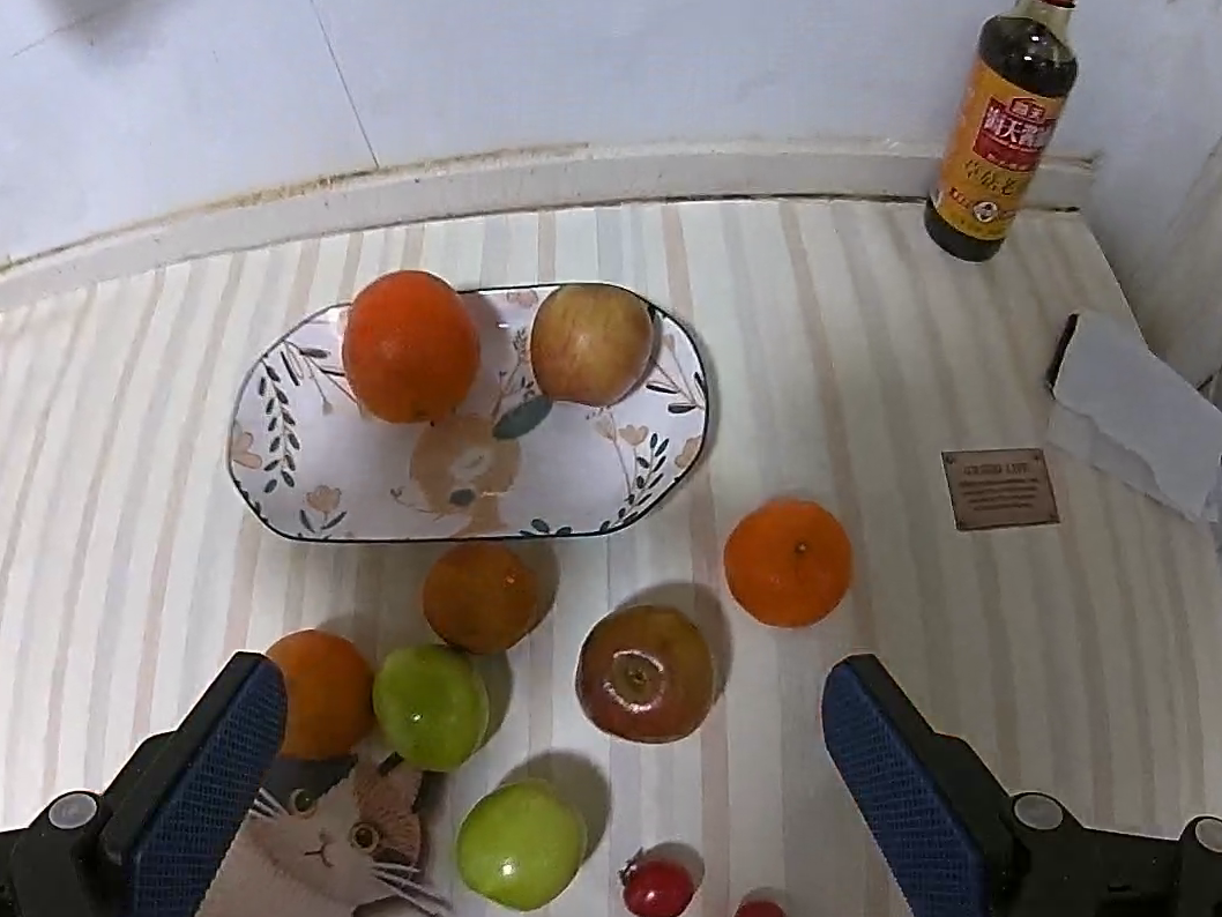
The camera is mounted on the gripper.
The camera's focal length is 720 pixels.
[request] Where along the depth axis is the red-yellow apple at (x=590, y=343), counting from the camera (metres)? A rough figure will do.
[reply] approx. 0.36 metres
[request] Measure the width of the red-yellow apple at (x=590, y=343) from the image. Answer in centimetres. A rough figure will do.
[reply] approx. 6 centimetres
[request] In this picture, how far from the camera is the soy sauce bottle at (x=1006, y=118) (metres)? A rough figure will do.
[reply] approx. 0.32 metres
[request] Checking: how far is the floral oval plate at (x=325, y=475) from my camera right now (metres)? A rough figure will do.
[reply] approx. 0.41 metres
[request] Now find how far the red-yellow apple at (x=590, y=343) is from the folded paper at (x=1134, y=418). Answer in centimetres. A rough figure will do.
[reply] approx. 35 centimetres
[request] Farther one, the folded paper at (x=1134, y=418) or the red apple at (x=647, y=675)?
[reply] the folded paper
